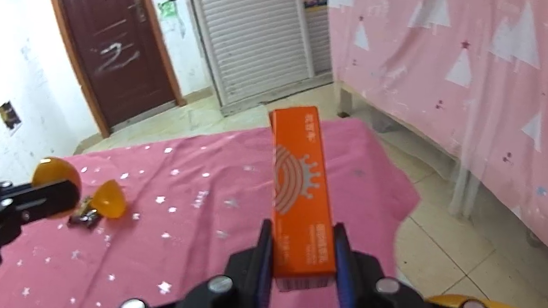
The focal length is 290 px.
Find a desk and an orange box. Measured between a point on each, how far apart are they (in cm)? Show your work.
Desk: at (186, 243), depth: about 22.3 cm
Orange box: at (301, 196), depth: about 11.6 cm
Gap across the image: about 11.2 cm
Depth gap = 22.3 - 11.6 = 10.7 cm
Total distance = sqrt(gap across the image^2 + depth gap^2) = sqrt(11.2^2 + 10.7^2) = 15.5 cm
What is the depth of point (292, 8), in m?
1.874
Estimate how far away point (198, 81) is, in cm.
247.0
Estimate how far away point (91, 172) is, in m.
0.345
